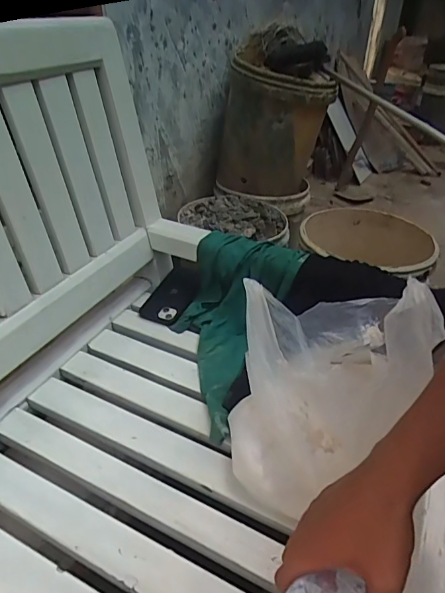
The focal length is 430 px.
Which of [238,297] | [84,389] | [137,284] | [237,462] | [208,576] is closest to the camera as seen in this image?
[208,576]

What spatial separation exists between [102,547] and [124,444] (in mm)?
135

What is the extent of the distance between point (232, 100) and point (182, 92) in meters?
0.171

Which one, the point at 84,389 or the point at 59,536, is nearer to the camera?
the point at 59,536

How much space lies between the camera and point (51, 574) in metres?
0.453

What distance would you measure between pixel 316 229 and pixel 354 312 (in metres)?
0.606

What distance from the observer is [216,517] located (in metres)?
0.504

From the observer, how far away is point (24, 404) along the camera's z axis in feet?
2.087

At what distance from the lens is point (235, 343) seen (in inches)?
29.38

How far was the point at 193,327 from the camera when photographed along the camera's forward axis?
30.19 inches

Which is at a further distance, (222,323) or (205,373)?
(222,323)

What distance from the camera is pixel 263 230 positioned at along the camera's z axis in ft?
3.658

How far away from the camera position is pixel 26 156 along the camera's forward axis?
1.928 ft

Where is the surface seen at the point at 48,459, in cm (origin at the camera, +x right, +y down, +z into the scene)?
(-22.8, 21.4, 56.3)

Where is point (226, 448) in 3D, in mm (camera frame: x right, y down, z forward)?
(6, 205, 580)

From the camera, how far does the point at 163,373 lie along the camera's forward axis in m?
0.689

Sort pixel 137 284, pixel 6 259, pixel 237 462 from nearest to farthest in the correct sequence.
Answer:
pixel 237 462, pixel 6 259, pixel 137 284

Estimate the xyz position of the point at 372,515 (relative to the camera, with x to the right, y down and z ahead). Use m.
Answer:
(0.118, 0.172, 0.337)

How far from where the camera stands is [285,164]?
1329mm

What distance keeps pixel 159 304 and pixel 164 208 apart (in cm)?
59.8

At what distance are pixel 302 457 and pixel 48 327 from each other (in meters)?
0.417

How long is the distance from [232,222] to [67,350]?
0.631m

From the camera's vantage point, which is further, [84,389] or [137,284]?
[137,284]
